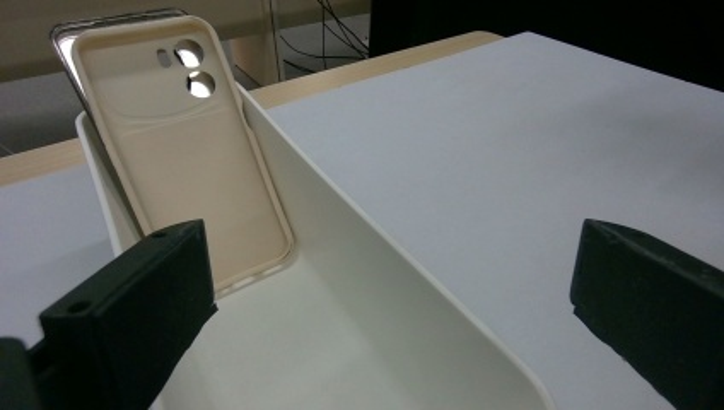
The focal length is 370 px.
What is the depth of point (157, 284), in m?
0.07
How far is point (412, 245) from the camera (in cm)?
27.4
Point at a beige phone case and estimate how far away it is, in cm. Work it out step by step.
Position in the image: (176, 135)
Edge pixels: (134, 24), (233, 284)
Apparent size = sqrt((233 - 134)^2 + (284 - 24)^2) = 278 px
True size ≈ 17.1 cm
Distance from the camera = focal length * true size / apparent size = 370 * 17.1 / 278 = 22.8 cm
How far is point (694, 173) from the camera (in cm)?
35.1
